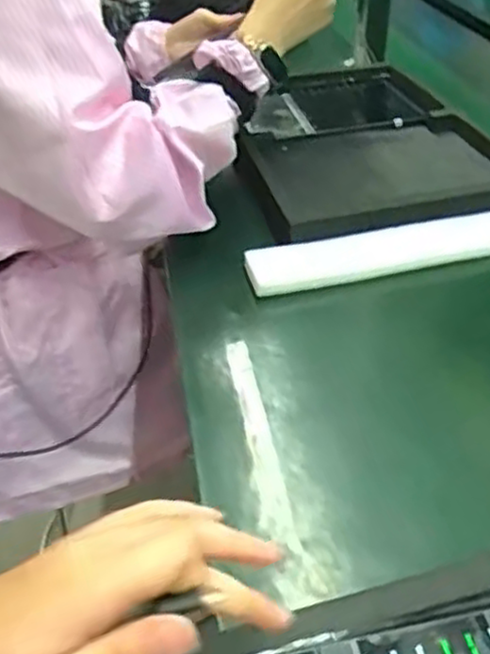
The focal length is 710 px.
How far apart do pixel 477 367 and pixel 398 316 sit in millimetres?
83

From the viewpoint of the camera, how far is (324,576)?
434mm

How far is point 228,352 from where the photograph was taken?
59.3cm

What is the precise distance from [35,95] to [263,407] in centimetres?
32.0

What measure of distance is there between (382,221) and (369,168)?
0.160 metres

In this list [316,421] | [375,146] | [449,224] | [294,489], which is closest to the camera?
[294,489]

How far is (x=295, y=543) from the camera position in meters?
0.453

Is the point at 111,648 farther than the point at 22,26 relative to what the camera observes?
No

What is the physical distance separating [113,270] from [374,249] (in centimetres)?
32.5

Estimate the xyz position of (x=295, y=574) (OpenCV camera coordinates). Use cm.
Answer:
(3.1, 14.3, 43.9)

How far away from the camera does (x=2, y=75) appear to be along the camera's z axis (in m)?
0.595

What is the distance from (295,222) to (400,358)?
165 millimetres

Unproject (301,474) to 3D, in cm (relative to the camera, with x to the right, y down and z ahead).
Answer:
(3.9, 9.7, 49.2)

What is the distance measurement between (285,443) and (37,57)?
38.0 cm

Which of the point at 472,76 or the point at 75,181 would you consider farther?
the point at 472,76

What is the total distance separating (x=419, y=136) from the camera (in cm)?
85.7

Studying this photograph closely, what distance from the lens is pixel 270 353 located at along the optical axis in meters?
0.595

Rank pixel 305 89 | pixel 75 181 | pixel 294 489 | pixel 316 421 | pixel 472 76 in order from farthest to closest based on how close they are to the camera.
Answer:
pixel 472 76 → pixel 305 89 → pixel 75 181 → pixel 316 421 → pixel 294 489

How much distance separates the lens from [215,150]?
64.3 centimetres

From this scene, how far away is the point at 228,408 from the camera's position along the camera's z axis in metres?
0.538

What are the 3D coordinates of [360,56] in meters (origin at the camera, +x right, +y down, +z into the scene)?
(0.181, -0.428, 1.076)

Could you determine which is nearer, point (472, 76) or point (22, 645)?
point (22, 645)

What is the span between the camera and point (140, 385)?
87.7 cm
